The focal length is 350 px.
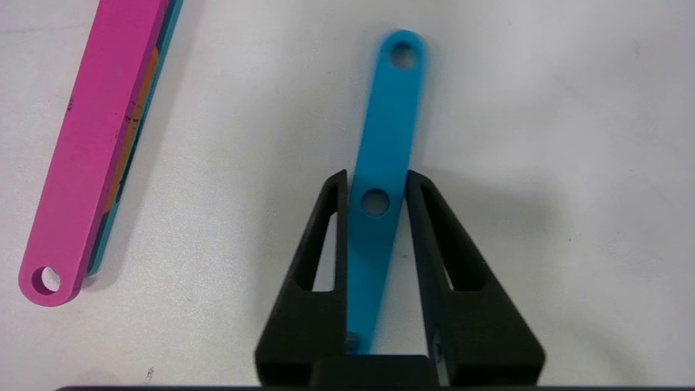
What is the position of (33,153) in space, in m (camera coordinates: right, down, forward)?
(-0.119, -0.017, 0.131)

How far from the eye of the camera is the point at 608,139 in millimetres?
130

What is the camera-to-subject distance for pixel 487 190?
13.1 centimetres

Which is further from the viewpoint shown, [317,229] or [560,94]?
[560,94]

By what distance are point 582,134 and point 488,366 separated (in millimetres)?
105

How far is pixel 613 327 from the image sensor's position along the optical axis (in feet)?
0.436

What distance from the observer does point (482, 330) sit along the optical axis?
71mm

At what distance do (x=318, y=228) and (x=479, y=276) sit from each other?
47 millimetres

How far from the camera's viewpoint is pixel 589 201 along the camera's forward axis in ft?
0.431

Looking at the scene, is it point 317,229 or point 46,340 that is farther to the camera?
point 46,340

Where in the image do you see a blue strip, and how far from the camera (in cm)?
[389,136], 12.0 cm

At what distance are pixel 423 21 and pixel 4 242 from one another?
17.7 centimetres

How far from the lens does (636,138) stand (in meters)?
0.130

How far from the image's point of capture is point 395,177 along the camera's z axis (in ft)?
0.394

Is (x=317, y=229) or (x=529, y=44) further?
(x=529, y=44)

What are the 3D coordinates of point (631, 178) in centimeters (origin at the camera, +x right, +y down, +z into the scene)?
(10.5, -0.8, 13.1)

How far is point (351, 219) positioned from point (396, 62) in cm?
5.8

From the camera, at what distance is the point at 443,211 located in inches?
4.13
